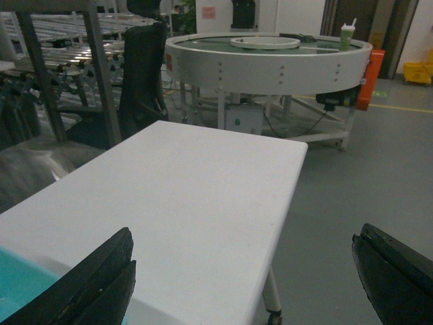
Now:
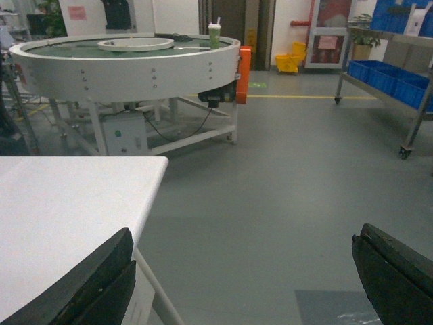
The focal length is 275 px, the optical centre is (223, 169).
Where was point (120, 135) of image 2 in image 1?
[238, 124]
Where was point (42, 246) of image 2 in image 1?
[219, 191]
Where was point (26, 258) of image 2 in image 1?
[209, 197]
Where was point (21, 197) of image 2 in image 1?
[195, 154]
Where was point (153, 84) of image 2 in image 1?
[280, 80]
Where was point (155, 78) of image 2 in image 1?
[283, 75]
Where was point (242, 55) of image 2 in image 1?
[373, 60]
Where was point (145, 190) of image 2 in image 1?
[293, 167]
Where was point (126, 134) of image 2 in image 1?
[244, 124]
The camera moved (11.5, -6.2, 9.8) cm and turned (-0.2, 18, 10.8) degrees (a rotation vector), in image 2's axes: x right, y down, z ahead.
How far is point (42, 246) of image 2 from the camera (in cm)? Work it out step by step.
Same point in image 1: (219, 191)
Lens distortion: small
With the camera's turn undone = (219, 191) rotated by (0.2, -18, -10.8) degrees = (134, 200)
Shift in x = 134 - 42 = 92 px
Pixels from centre = 134 - 223 = -89 px
Depth = (focal length * move right - pixels from centre * move ahead) / shift = (275 * 11.5 - (-89) * 9.8) / 92 = (3162.5 - (-872.2)) / 92 = 4034.7 / 92 = 43.9 cm
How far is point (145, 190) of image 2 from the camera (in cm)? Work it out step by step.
Same point in image 1: (293, 167)
Lens distortion: small
With the camera's turn undone = (293, 167) rotated by (0.2, -18, -10.8) degrees = (204, 161)
Shift in x = 204 - 145 = 59 px
Pixels from centre = 204 - 223 = -19 px
Depth = (focal length * move right - pixels from centre * move ahead) / shift = (275 * 11.5 - (-19) * 9.8) / 59 = (3162.5 - (-186.2)) / 59 = 3348.7 / 59 = 56.8 cm
